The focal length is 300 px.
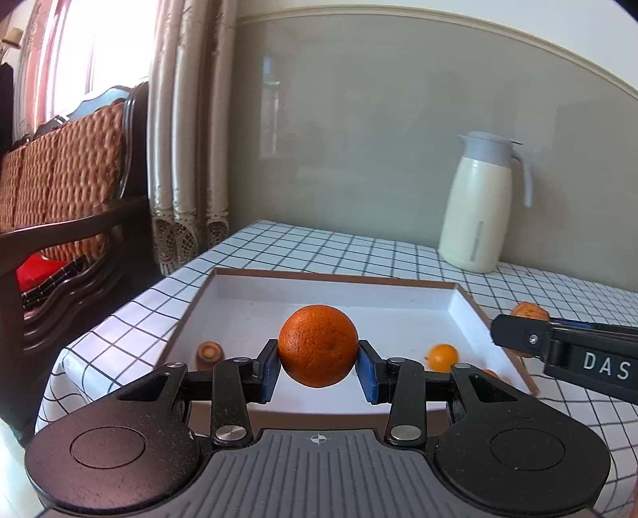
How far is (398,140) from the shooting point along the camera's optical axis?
1.923 feet

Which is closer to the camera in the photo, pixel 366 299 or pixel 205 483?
pixel 205 483

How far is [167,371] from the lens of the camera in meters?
0.09

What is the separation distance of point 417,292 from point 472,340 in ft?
0.32

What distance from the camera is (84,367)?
235 millimetres

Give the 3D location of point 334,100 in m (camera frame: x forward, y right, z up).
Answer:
(0.585, 0.034, 0.390)

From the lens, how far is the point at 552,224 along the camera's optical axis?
0.54 meters

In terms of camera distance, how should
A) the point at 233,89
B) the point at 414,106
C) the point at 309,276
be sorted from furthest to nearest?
the point at 233,89
the point at 414,106
the point at 309,276

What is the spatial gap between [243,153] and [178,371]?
2.296 feet

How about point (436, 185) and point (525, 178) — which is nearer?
point (525, 178)

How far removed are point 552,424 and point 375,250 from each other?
551 mm

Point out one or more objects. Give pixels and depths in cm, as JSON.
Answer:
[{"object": "white tray", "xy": [458, 297], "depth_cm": 37.4}, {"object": "small orange fruit", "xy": [442, 357], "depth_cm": 27.2}]

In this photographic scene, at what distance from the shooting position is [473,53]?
1.485 feet

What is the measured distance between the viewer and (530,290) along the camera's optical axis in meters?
0.48

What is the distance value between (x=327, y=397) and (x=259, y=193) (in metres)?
0.58

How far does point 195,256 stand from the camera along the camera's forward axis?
2.246 feet

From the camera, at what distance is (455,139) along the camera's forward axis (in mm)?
549

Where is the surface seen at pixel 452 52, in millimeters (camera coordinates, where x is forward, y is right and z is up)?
(467, 290, 486)
